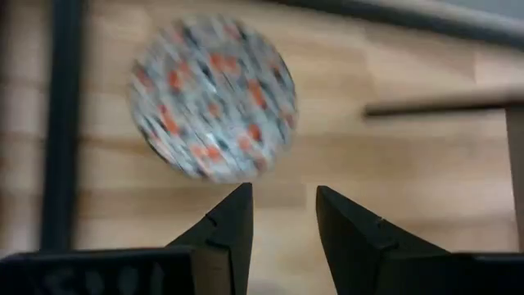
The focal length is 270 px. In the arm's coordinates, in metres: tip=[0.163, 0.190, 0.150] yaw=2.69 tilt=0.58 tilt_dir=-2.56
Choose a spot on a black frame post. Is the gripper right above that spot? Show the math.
Black frame post: pixel (62, 123)
Where the gripper would land: (226, 191)
Error right in the image ≈ -0.133 m
Error up in the image ≈ 0.053 m
Image right, in the arm's axes = (cos(yaw), sin(yaw)) = (cos(2.69), sin(2.69)) = (-0.900, 0.436)
Image up, in the arm's axes = (-sin(yaw), cos(yaw)) = (-0.436, -0.900)
Move = error right × image right + error up × image up = -0.133 × (-0.900, 0.436) + 0.053 × (-0.436, -0.900) = (0.097, -0.106) m
Goal = tip + move = (0.163, 0.190) + (0.097, -0.106) = (0.260, 0.084) m
Distance to move = √(0.097² + (-0.106)²) = 0.144 m
Lined up (within 0.02 m)? 0.144 ≥ 0.02, so no
